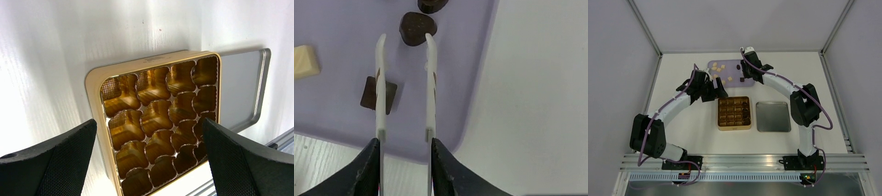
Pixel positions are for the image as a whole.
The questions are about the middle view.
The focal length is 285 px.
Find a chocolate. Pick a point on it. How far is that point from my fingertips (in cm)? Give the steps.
Where the fingertips would meet: pixel (405, 145), depth ≈ 14.9 cm
Chocolate: pixel (300, 62), depth ≈ 24.6 cm
Ahead = object depth - fingertip depth = 24.6 - 14.9 = 9.7 cm
Right of the fingertips ≈ -9.2 cm
Down from the fingertips ≈ -5.9 cm
Straight-line distance = √(ahead² + right² + down²) = √(9.7² + (-9.2)² + (-5.9)²) = 14.6 cm
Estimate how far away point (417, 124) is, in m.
0.262
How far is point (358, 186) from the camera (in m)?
0.087
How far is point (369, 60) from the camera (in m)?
0.262
